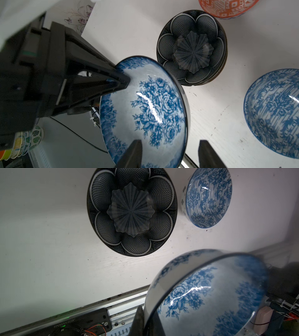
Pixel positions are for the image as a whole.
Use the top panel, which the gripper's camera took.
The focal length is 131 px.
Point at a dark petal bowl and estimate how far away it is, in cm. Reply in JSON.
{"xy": [192, 47], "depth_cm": 25.1}
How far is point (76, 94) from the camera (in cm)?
13.3
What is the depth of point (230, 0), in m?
0.278
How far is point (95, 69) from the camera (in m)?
0.123
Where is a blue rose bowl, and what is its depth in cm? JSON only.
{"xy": [151, 110], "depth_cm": 17.8}
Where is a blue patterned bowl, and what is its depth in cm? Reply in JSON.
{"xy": [297, 114], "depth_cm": 21.6}
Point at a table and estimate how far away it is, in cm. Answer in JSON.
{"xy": [282, 41], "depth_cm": 24.1}
